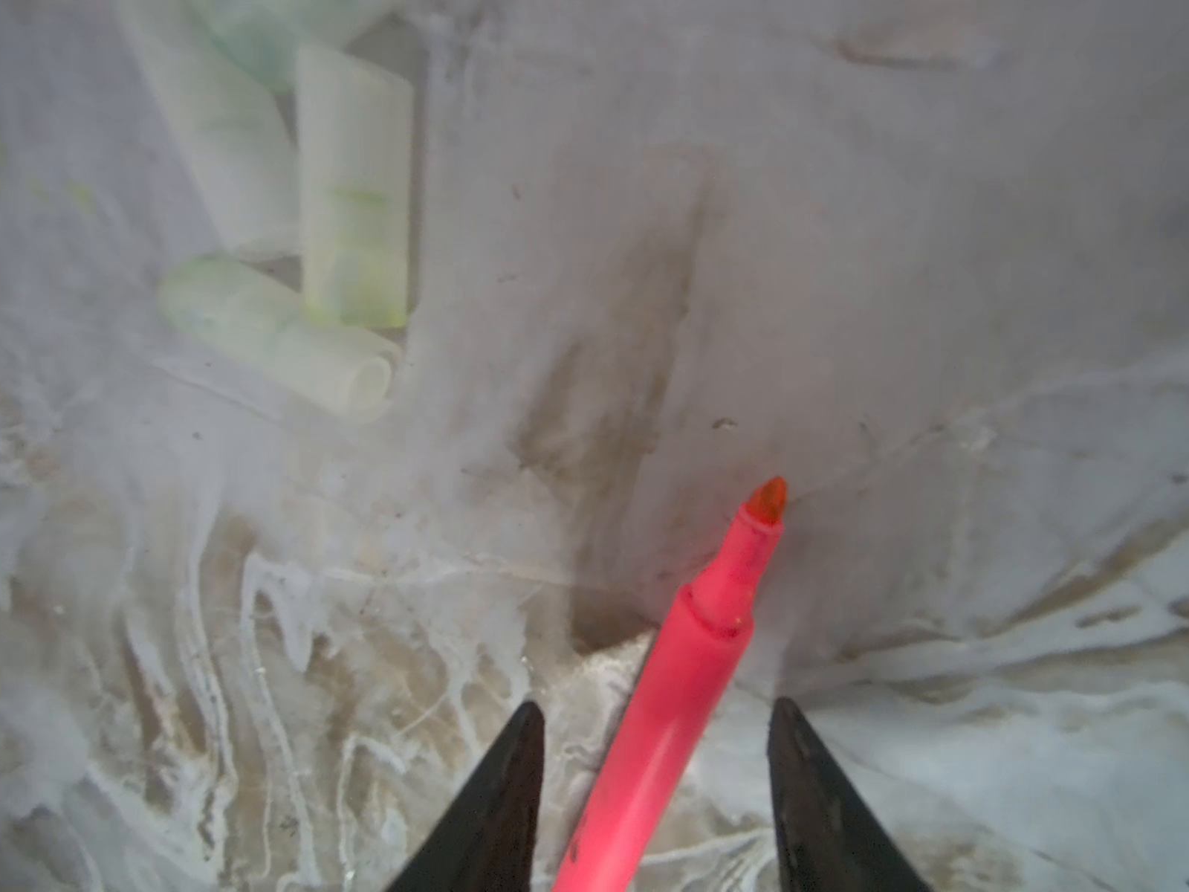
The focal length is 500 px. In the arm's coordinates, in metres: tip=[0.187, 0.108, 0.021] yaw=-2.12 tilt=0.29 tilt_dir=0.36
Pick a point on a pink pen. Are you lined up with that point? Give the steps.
Pink pen: pixel (695, 656)
Going straight down, the gripper lands at: (651, 727)
Offset right in the image ≈ 0.008 m
Offset up in the image ≈ 0.018 m
Image right, in the arm's axes = (cos(yaw), sin(yaw)) = (cos(-2.12), sin(-2.12)) = (-0.522, -0.853)
Image up, in the arm's axes = (-sin(yaw), cos(yaw)) = (0.853, -0.522)
Move = offset right × image right + offset up × image up = 0.008 × (-0.522, -0.853) + 0.018 × (0.853, -0.522) = (0.011, -0.016) m
Target = tip + move = (0.187, 0.108) + (0.011, -0.016) = (0.198, 0.092) m
Distance to move = √(0.011² + (-0.016)²) = 0.019 m
Lined up (within 0.02 m)? 0.019 < 0.02, so yes
